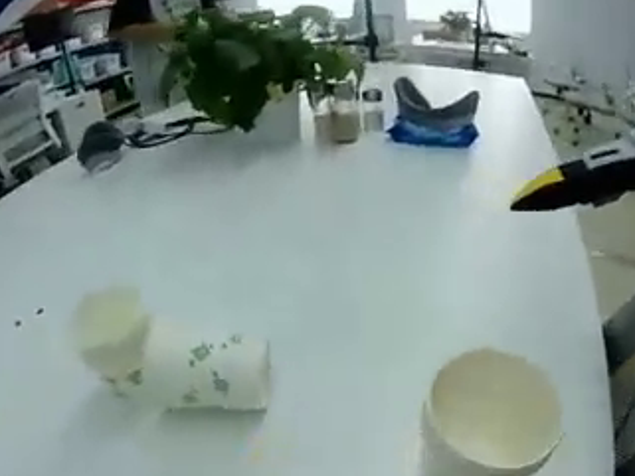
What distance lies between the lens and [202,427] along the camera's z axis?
0.931ft

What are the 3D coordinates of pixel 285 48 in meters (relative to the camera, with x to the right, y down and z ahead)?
(-0.055, -0.352, 0.713)

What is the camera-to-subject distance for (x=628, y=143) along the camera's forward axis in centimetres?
25.9

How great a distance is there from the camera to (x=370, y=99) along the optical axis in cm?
85.3

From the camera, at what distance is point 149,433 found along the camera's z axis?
279 mm

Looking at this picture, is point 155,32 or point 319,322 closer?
point 319,322

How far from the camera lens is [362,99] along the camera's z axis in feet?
2.822

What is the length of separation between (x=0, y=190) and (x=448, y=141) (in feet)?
9.633

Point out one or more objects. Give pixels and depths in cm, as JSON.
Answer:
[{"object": "upright cup", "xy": [491, 417], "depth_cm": 18.1}, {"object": "potted plant", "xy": [244, 62], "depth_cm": 67.3}, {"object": "white table", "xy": [337, 257], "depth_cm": 47.0}]

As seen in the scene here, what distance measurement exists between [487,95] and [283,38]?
83.7cm

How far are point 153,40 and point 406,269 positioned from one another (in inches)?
57.13

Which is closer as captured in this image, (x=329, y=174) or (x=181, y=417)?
(x=181, y=417)

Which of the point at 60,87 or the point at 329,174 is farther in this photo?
the point at 60,87

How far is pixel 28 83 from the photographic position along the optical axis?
2284 millimetres

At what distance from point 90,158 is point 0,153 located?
210.8 cm

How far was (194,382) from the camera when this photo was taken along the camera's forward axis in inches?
10.42

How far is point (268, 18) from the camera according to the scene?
28.65 inches

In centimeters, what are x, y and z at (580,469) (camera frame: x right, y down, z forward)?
(19.3, 15.7, 22.2)
